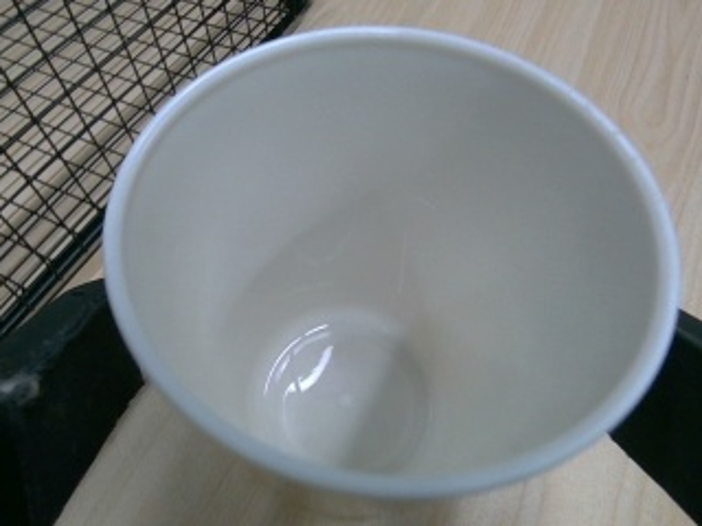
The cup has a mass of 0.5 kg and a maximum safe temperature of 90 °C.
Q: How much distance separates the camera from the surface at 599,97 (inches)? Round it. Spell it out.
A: nine inches
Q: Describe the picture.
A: An empty white cup is seen from above between dark gripper fingers, with a black wire mesh object on a light wood surface behind it.
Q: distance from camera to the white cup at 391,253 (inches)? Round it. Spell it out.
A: five inches
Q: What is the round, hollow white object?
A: A white cup
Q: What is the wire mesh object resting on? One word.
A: Table
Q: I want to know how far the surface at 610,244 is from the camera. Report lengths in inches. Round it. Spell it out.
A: three inches
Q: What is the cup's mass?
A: The cup's mass is 0.5 kg.
